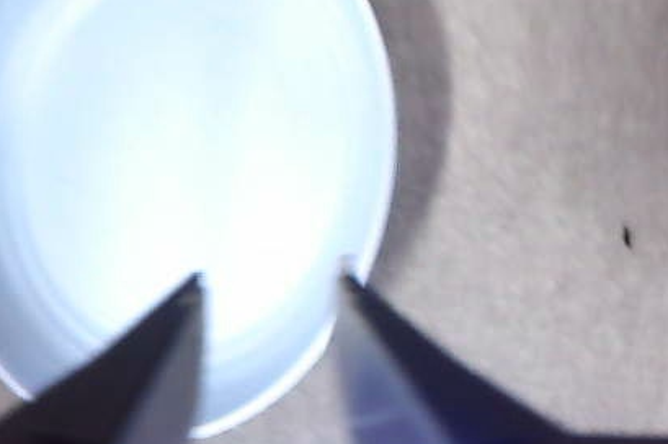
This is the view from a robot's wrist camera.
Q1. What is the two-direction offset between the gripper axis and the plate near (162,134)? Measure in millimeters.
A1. To center the plate near (162,134) on the tool axis, the gripper moves 42 millimeters to the left and 24 millimeters down.

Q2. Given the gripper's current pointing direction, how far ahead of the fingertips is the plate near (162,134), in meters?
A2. 0.159 meters.

